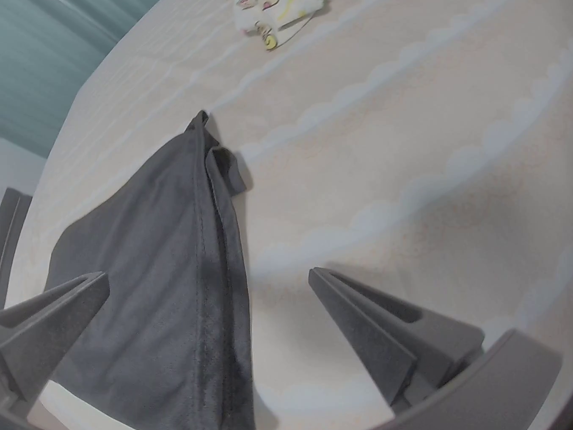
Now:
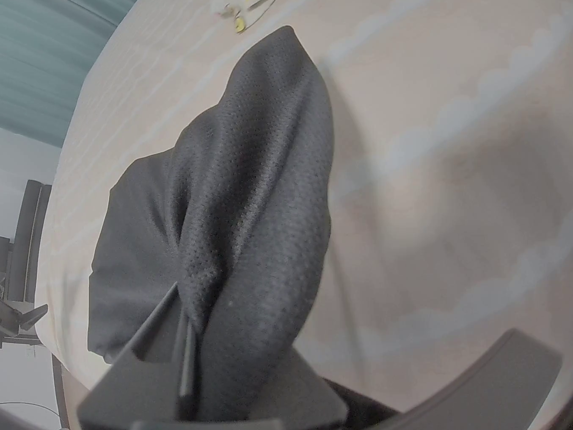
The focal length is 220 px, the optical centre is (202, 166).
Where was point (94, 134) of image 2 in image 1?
[87, 145]
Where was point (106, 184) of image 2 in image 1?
[100, 200]
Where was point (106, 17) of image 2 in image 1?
[107, 32]
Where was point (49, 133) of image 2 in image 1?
[36, 142]
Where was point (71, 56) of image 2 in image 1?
[67, 66]
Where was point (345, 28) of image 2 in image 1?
[386, 53]
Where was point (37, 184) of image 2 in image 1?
[16, 194]
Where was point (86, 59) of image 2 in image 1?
[82, 71]
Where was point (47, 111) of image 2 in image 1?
[35, 119]
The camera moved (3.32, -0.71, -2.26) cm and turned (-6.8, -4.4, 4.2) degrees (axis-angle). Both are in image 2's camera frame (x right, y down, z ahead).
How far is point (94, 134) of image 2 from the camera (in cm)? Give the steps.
In image 1: (87, 145)
Lens distortion: too large to triangulate
Depth ≈ 50.4 cm
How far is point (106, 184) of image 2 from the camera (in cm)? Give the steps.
In image 1: (100, 200)
Lens distortion: too large to triangulate
Depth ≈ 33.4 cm
